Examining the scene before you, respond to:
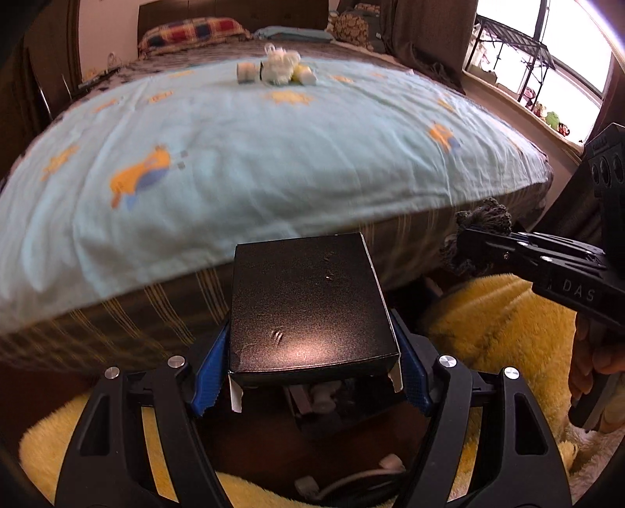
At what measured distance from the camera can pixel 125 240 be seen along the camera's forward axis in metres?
0.114

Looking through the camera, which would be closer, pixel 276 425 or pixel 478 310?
pixel 478 310

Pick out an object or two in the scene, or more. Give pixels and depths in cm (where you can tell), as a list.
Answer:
- small roll (247, 72): 27.1 cm
- window (547, 50)
- pale yellow bottle (306, 75): 27.2 cm
- light blue bedsheet (273, 156): 15.3 cm
- black cardboard box (308, 304): 10.3 cm

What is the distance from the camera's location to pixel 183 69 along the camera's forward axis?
396 millimetres

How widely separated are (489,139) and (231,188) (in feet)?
1.283

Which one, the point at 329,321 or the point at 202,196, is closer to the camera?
the point at 329,321

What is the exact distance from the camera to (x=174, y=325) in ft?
0.524

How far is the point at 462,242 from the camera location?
14.3 cm

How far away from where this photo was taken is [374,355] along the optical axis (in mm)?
87

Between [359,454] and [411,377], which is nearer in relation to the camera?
[411,377]

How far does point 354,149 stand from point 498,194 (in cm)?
23.3

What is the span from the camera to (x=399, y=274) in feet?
0.846

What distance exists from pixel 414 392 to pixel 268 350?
0.058 meters

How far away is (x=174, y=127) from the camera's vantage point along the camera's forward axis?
167 millimetres

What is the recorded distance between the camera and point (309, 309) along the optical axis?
10.2 cm

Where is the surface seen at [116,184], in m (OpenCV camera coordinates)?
(-0.135, -0.047, 0.120)

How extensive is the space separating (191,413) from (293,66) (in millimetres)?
374

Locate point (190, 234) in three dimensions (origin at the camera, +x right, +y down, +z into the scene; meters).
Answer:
(-0.072, -0.011, 0.130)
